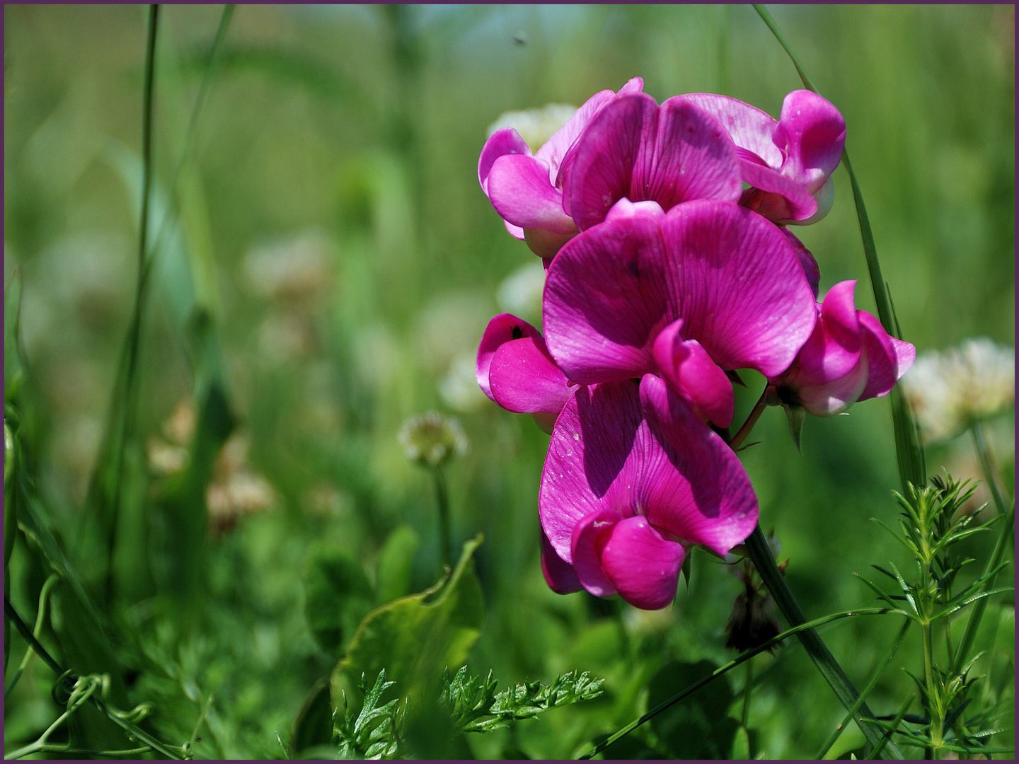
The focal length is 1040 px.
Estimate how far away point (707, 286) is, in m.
0.106
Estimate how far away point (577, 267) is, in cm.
10.5
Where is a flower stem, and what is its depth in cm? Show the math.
Position in the image: (811, 638)
Edges: (748, 538), (896, 758)
Apparent size = √((896 − 748)² + (758 − 538)²) = 265 px
Real size ≈ 2.8 cm
Distance from the camera = focal length × real size ÷ apparent size = 1040 × 2.8 ÷ 265 = 11.0 cm
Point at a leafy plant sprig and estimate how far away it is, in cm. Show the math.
Position in the image: (511, 701)
Edges: (441, 705), (600, 689)
Apparent size = √((600 − 441)² + (705 − 689)²) = 160 px
Real size ≈ 1.7 cm
Distance from the camera = focal length × real size ÷ apparent size = 1040 × 1.7 ÷ 160 = 11.1 cm
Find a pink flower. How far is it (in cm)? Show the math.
Position in the image: (678, 301)
Edges: (544, 303), (813, 298)
Apparent size = √((813 − 544)² + (303 − 298)²) = 269 px
Real size ≈ 2.7 cm
Distance from the camera = focal length × real size ÷ apparent size = 1040 × 2.7 ÷ 269 = 10.4 cm
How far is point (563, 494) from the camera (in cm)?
11.2
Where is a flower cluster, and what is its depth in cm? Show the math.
Position in the image: (667, 318)
Edges: (623, 595), (704, 94)
Apparent size = √((704 − 623)² + (595 − 94)²) = 508 px
Real size ≈ 5.2 cm
Distance from the camera = focal length × real size ÷ apparent size = 1040 × 5.2 ÷ 508 = 10.6 cm
